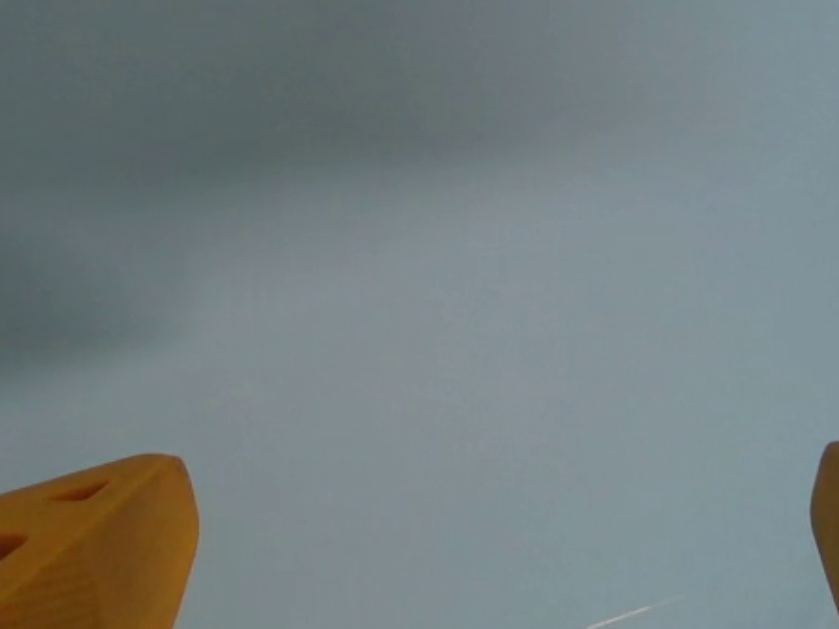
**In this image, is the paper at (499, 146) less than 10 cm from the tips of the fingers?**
yep

